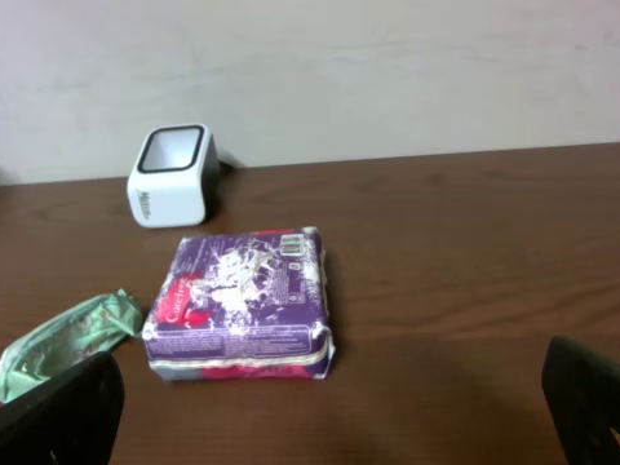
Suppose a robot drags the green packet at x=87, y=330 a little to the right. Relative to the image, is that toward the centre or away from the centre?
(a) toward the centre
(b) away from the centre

(a) toward the centre

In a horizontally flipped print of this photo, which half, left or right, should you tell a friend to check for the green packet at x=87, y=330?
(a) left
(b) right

(b) right

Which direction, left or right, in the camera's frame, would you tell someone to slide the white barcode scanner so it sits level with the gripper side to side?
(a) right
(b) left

(a) right

